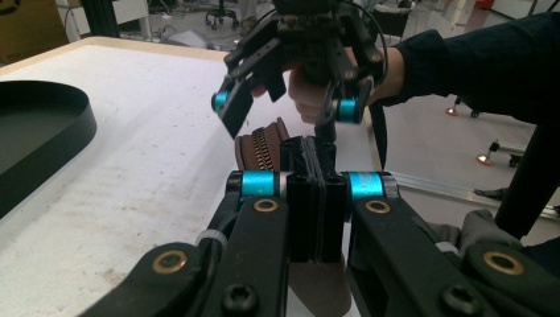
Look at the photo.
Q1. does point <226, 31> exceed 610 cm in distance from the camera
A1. No.

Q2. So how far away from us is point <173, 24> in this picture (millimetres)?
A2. Around 2920 mm.

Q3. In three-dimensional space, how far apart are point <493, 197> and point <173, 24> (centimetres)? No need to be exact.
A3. Around 305 cm.

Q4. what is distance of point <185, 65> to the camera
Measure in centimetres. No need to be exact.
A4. Around 48 cm.

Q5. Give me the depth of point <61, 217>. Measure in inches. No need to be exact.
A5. Around 8 in.

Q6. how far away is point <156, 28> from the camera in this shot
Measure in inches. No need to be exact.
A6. Around 105 in.

